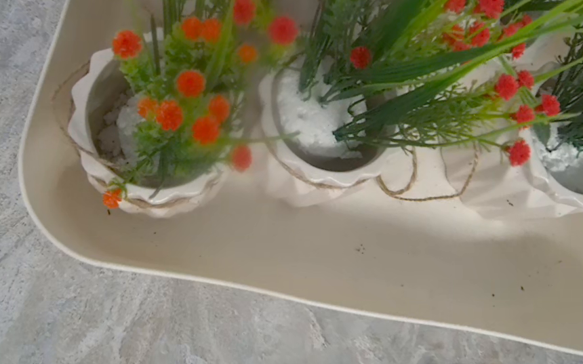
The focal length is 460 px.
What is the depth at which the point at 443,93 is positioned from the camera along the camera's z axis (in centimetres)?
19.9

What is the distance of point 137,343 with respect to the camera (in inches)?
11.04

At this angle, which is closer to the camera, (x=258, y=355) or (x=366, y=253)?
(x=258, y=355)

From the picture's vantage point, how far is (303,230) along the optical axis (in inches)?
12.27

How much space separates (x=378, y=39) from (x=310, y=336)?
194 millimetres

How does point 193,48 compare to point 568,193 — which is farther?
point 568,193

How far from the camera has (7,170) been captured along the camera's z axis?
0.274 meters

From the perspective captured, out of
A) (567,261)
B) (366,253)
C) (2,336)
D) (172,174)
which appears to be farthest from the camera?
(567,261)

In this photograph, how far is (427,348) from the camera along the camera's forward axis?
0.326 m

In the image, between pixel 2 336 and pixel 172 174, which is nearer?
pixel 172 174

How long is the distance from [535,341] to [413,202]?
109 mm

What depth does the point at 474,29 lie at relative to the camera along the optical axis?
0.164 metres

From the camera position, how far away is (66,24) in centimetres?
21.9

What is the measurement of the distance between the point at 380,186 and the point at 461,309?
0.098 m

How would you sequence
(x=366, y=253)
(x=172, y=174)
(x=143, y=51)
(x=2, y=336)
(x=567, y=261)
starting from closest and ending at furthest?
(x=143, y=51) → (x=172, y=174) → (x=2, y=336) → (x=366, y=253) → (x=567, y=261)

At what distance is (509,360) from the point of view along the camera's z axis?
34.0 cm

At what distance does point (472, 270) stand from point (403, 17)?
22.5 cm

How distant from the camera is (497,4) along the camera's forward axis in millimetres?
138

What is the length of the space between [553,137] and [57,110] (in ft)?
0.966

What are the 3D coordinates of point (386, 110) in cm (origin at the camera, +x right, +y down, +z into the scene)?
(4.4, -3.2, 21.6)

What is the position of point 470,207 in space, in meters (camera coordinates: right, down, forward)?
(0.130, 0.016, 0.343)

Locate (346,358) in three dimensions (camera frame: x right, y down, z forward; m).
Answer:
(0.034, 0.105, 0.311)

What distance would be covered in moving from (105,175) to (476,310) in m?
0.266
